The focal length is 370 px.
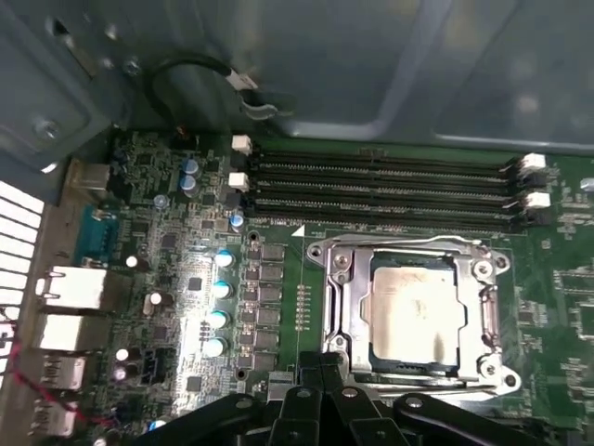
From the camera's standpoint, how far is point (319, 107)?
18.2 cm

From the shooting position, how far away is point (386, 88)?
163mm

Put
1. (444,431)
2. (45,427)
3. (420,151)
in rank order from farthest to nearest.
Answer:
(420,151)
(45,427)
(444,431)

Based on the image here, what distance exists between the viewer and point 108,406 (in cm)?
16.4

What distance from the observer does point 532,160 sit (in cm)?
18.1

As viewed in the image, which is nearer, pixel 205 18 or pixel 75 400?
pixel 205 18

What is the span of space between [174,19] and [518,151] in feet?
0.598

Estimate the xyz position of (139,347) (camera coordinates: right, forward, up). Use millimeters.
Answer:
(-73, 173, -57)

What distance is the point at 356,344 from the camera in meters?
0.168

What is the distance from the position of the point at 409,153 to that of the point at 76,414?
7.86 inches

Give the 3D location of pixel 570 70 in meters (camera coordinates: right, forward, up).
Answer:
(0.107, 0.141, 0.061)

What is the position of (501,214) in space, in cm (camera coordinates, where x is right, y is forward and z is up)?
(10.7, 19.0, 0.7)

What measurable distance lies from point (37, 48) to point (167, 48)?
0.047 metres

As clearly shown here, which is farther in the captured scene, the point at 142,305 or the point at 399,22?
the point at 142,305

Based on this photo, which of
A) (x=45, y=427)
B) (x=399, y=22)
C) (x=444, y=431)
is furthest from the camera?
(x=45, y=427)

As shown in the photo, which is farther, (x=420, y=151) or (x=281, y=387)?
(x=420, y=151)

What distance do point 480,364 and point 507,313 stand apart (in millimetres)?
31

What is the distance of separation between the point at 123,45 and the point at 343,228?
4.91 inches

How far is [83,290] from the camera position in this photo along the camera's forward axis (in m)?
0.151

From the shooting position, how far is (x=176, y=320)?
0.177 metres

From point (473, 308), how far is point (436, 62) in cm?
11.1

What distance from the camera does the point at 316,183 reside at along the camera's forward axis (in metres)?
0.194

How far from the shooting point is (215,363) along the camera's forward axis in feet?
0.565
